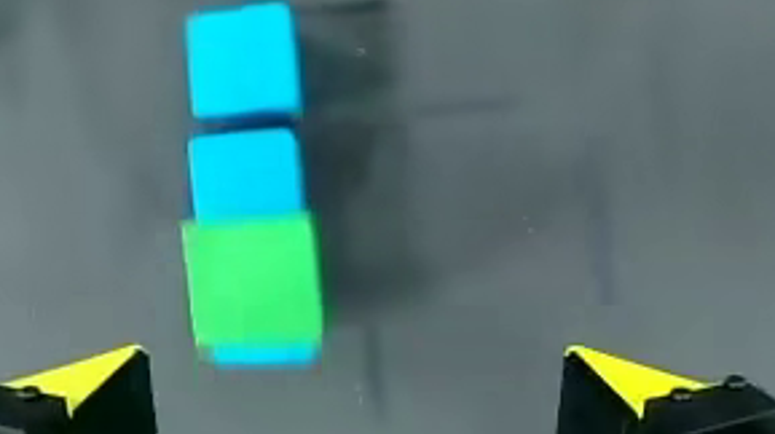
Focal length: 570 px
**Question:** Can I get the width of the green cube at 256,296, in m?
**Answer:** approximately 0.029 meters

